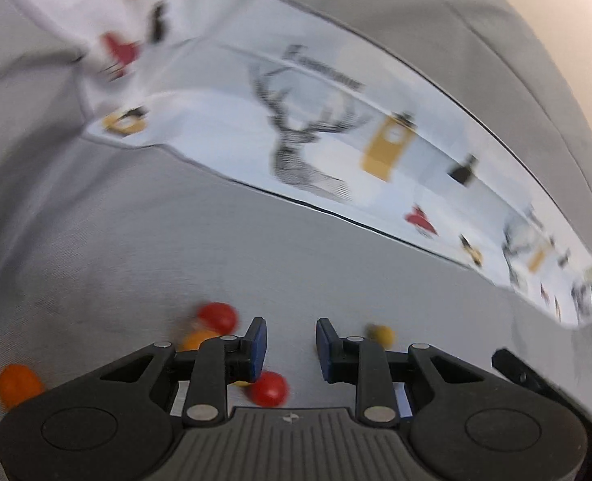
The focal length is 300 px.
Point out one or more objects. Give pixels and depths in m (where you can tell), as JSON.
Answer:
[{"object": "red tomato", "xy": [270, 389], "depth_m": 0.212}, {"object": "grey cloth", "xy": [139, 245], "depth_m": 0.245}, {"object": "small yellow fruit", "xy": [379, 334]}, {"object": "orange fruit", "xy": [19, 383]}]

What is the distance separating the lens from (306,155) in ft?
1.45

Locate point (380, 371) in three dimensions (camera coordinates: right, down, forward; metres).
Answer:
(0.025, 0.038, 0.080)

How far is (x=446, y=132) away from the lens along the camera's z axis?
465mm

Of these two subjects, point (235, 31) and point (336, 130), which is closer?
point (235, 31)

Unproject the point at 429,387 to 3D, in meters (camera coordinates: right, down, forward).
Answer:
(0.036, 0.039, 0.069)

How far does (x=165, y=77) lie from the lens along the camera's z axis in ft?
1.20

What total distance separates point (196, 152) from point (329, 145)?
8.77 inches

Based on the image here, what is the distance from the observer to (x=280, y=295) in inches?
11.62

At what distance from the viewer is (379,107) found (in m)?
0.44

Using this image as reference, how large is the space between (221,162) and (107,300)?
214 mm

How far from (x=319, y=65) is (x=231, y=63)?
12.7cm

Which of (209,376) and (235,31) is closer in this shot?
(209,376)

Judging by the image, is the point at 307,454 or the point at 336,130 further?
the point at 336,130

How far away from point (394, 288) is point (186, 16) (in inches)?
18.42

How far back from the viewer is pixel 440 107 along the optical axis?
0.44 metres

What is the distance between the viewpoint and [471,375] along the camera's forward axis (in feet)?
0.24

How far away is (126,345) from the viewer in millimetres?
196
